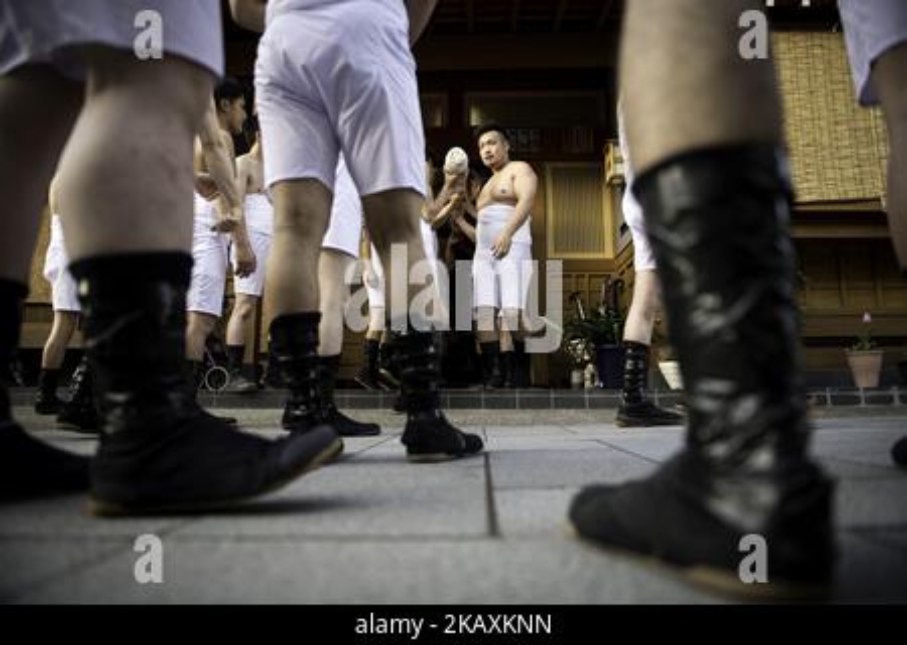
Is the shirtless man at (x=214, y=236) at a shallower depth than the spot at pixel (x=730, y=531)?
no
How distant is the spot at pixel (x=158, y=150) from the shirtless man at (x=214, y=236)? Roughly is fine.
12 feet
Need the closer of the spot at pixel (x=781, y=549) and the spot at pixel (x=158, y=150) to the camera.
the spot at pixel (x=781, y=549)
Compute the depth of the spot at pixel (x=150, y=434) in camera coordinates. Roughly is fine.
4 feet
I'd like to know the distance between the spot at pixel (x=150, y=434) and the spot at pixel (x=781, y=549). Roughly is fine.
3 feet
